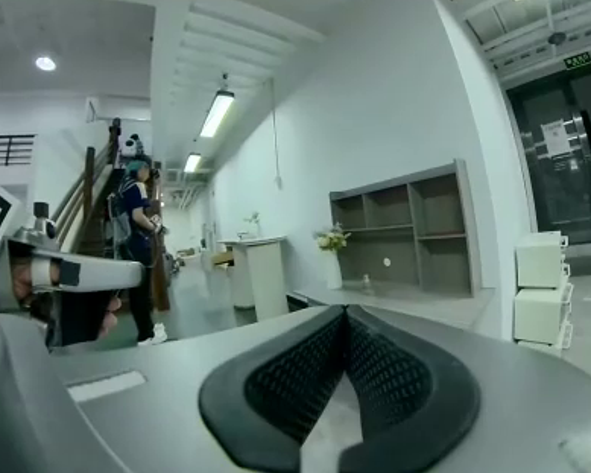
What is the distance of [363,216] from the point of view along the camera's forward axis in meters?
1.395

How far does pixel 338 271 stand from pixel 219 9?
198.8 centimetres

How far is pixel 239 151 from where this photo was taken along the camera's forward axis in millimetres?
3386

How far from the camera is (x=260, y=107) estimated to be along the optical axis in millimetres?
2630

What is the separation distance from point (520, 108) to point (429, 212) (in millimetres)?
2943

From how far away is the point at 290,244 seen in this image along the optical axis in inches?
89.75

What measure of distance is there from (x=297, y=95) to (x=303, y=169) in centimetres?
73.9

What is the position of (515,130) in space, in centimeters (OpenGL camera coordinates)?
(290.9, 133.7, -195.0)

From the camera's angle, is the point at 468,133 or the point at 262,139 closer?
the point at 468,133

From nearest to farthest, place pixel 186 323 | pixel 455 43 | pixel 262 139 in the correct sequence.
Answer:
1. pixel 455 43
2. pixel 186 323
3. pixel 262 139

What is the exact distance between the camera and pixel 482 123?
0.769 metres

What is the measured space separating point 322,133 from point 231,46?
134.0cm

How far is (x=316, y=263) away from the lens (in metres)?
1.929

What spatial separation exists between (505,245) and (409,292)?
52.3 cm

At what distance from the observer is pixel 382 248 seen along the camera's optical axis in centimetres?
131.2

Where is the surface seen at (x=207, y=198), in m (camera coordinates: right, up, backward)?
(-1.966, 0.791, -5.036)

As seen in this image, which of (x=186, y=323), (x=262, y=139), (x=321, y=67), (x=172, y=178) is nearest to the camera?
(x=321, y=67)

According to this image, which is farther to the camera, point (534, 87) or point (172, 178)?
point (172, 178)

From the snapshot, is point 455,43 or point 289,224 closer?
point 455,43

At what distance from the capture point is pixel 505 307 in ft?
2.569

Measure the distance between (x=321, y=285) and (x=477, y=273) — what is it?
912mm

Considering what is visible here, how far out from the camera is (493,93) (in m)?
1.090

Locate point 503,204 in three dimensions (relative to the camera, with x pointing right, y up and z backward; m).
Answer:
(1.022, 0.120, -0.840)
